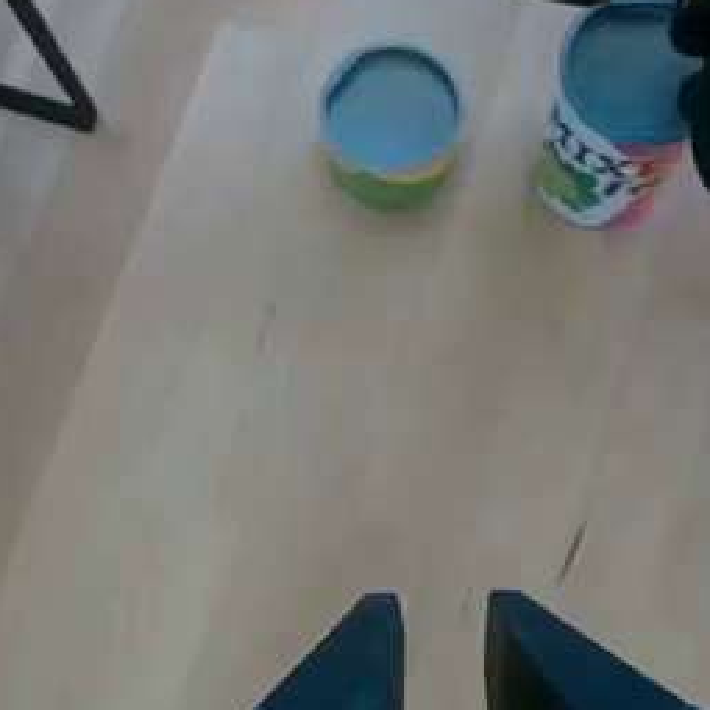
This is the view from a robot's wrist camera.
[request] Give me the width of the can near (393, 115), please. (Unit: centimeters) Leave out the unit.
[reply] 6.2
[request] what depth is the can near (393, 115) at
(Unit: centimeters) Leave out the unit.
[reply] 40.8
